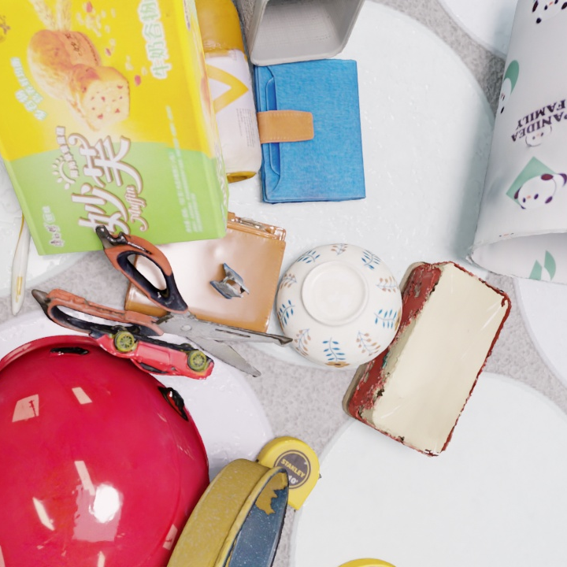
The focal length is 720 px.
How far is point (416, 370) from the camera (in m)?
0.627
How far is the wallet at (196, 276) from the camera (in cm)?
64.8
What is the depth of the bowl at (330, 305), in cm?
63.5
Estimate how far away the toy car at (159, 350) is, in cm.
59.7
